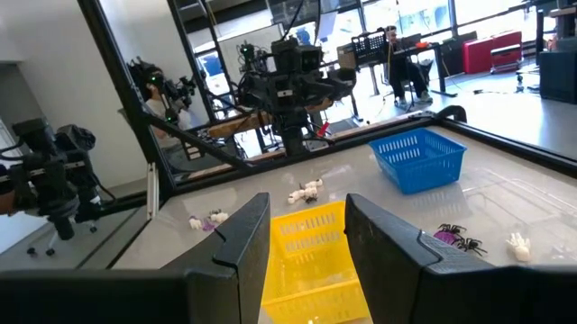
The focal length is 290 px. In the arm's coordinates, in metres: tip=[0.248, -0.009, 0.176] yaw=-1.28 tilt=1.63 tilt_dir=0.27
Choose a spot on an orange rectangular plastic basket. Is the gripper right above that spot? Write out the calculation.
Orange rectangular plastic basket: pixel (313, 292)
Spot straight below the gripper: below the image
Offset right in the image ~ -0.023 m
Offset up in the image ~ 0.109 m
Image right, in the arm's axes = (cos(yaw), sin(yaw)) = (cos(-1.28), sin(-1.28)) = (0.287, -0.958)
Image up, in the arm's axes = (-sin(yaw), cos(yaw)) = (0.958, 0.287)
Move = offset right * image right + offset up * image up = -0.023 * (0.287, -0.958) + 0.109 * (0.958, 0.287) = (0.098, 0.053) m
Target = tip + move = (0.248, -0.009) + (0.098, 0.053) = (0.346, 0.044) m
Length of the move = sqrt(0.098**2 + 0.053**2) = 0.111 m
Lined up (within 0.02 m)? 0.111 >= 0.02, so no
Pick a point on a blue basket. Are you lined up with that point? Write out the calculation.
Blue basket: pixel (431, 172)
Spot straight below the gripper: below the image
Offset right in the image ~ 0.177 m
Offset up in the image ~ 0.322 m
Image right, in the arm's axes = (cos(yaw), sin(yaw)) = (cos(-1.28), sin(-1.28)) = (0.287, -0.958)
Image up, in the arm's axes = (-sin(yaw), cos(yaw)) = (0.958, 0.287)
Move = offset right * image right + offset up * image up = 0.177 * (0.287, -0.958) + 0.322 * (0.958, 0.287) = (0.359, -0.077) m
Target = tip + move = (0.248, -0.009) + (0.359, -0.077) = (0.607, -0.086) m
Length of the move = sqrt(0.359**2 + (-0.077)**2) = 0.367 m
Lined up (within 0.02 m)? 0.367 >= 0.02, so no
